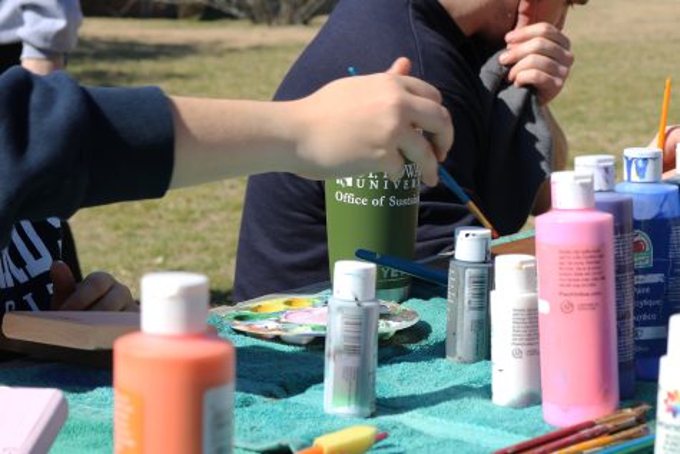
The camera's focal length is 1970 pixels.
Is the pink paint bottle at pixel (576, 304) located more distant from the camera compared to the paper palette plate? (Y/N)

N

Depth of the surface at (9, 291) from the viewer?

6 feet

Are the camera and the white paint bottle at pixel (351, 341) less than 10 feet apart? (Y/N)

Y

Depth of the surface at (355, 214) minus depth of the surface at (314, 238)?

-1 foot

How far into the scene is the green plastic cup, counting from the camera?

6 feet

